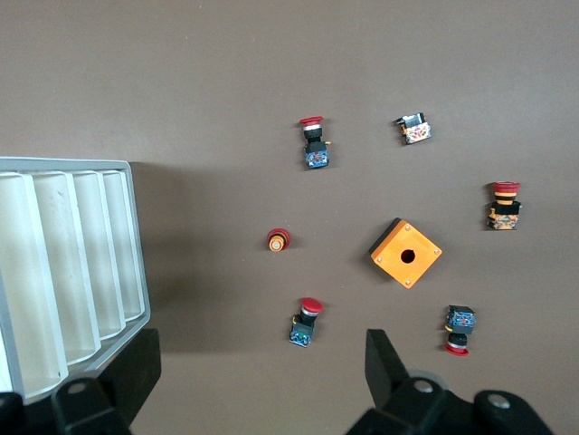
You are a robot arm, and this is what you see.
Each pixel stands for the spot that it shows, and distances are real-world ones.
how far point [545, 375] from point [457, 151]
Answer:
42.5 centimeters
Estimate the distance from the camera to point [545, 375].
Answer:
61.1 centimeters
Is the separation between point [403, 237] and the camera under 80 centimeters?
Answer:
yes
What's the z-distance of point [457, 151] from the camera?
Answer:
56.0 centimeters
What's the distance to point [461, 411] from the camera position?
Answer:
10.2 centimeters
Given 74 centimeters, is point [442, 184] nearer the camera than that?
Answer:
yes
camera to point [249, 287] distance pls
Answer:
61.6 centimeters
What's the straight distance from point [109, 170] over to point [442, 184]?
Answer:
53.1 centimeters
